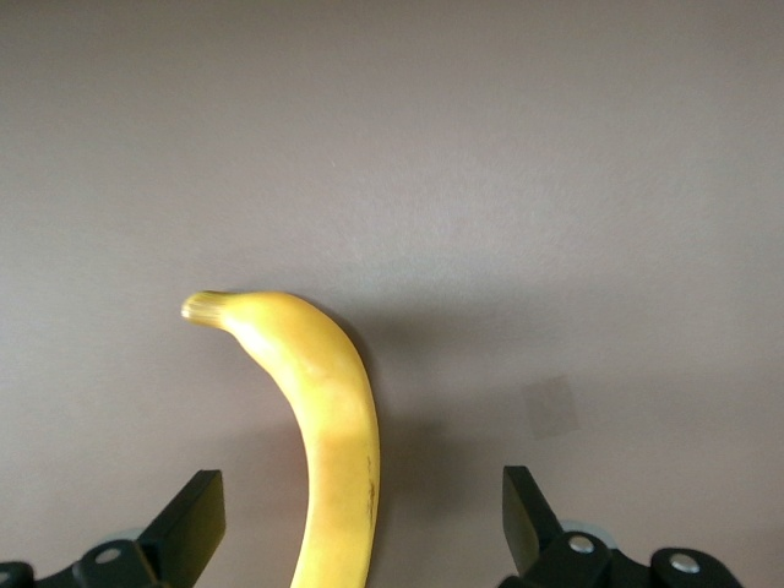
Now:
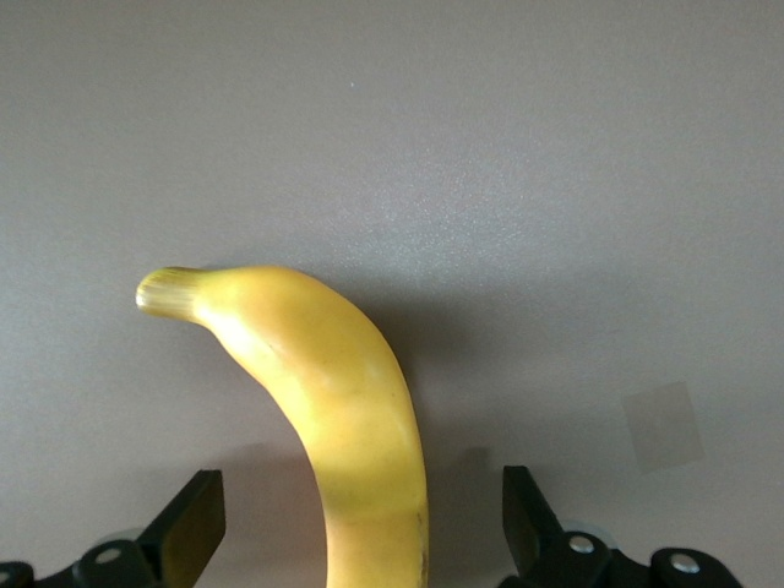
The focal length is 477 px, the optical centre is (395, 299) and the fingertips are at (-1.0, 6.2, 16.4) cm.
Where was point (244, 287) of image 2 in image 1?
[257, 307]
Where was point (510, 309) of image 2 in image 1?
[442, 322]
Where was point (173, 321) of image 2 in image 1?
[207, 328]
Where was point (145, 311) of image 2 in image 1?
[188, 321]
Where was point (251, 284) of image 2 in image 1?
[262, 305]
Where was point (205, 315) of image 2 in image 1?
[229, 325]
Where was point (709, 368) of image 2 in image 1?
[584, 366]
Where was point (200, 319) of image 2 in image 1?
[226, 327]
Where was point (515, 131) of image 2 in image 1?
[446, 198]
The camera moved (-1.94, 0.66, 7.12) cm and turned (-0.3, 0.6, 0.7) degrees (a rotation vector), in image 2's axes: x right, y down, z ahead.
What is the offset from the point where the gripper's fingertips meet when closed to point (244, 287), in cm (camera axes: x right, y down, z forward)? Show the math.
In image 1: (257, 307)
Lens distortion: small
Corrected for the turn = (257, 307) rotated by (0.3, -0.6, -0.7) degrees = (252, 306)
Disparity in y = 306 - 287 = 19 px
Pixels from centre = 306 - 299 = 7 px
Depth = (focal length * move down - pixels from centre * move ahead) / disparity = (477 * 0.66 - 7 * 7.12) / 19 = (314.82 - 49.84) / 19 = 264.98 / 19 = 13.9 cm
Right of the camera = (x - centre x) * depth / focal length = (244 - 395) * 13.9 / 477 = -4.4 cm
Down from the camera = (y - centre y) * depth / focal length = (287 - 299) * 13.9 / 477 = -0.3 cm
From the fingertips = (right, down, depth) - fingertips = (-4.4, -0.3, 13.9) - (-1.0, 6.2, 16.4) = (-3.4, -6.5, -2.5) cm
Would closing now pinch that exact spot? no
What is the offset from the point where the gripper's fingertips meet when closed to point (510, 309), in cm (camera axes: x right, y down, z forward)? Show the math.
In image 1: (442, 322)
Lens distortion: small
Corrected for the turn = (442, 322) rotated by (0.3, -0.6, -0.7) degrees = (437, 319)
Disparity in x = 437 - 510 = -73 px
Pixels from centre = 437 - 395 = 42 px
Depth = (focal length * move right - pixels from centre * move ahead) / disparity = (477 * (-1.94) - 42 * 7.12) / (-73) = (-925.38 - 299.04) / (-73) = -1224.42 / (-73) = 16.8 cm
Right of the camera = (x - centre x) * depth / focal length = (510 - 395) * 16.8 / 477 = 4.1 cm
Down from the camera = (y - centre y) * depth / focal length = (309 - 299) * 16.8 / 477 = 0.4 cm
From the fingertips = (right, down, depth) - fingertips = (4.1, 0.4, 16.8) - (-1.0, 6.2, 16.4) = (5.1, -5.8, 0.4) cm
Would closing now pinch that exact spot? no
